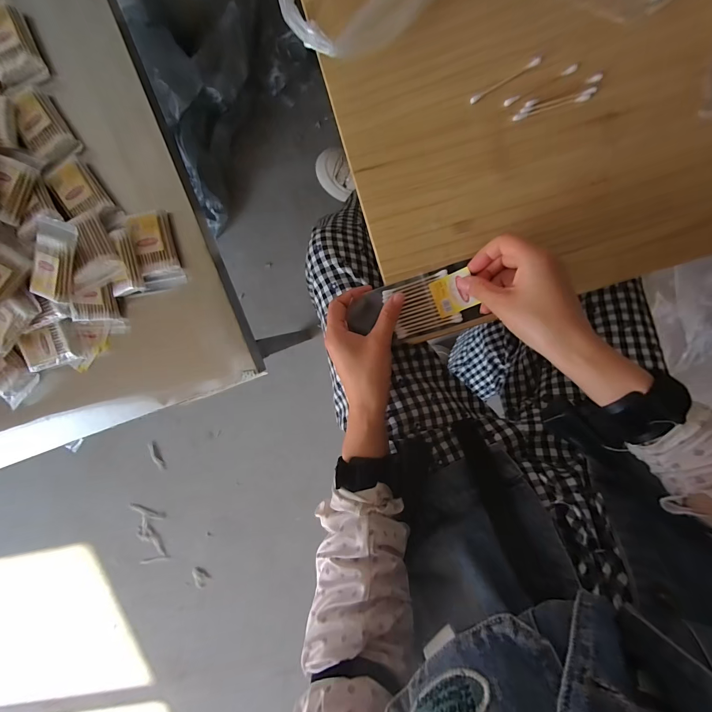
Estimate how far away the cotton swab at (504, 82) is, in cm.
31.1
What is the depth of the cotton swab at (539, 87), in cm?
31.0
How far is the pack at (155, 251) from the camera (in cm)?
40.7
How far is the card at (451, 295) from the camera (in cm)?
33.9
